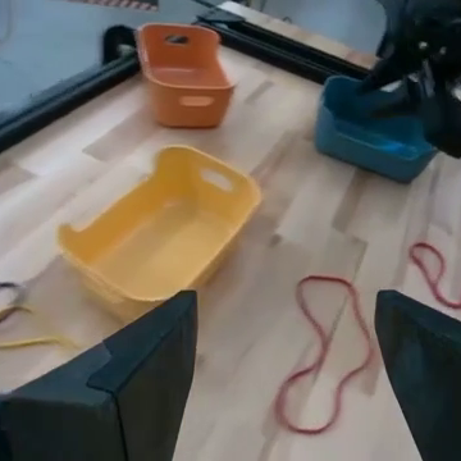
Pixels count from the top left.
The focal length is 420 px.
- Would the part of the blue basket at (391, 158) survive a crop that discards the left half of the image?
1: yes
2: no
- 1
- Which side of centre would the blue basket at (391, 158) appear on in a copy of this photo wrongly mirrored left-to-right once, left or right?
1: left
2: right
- 1
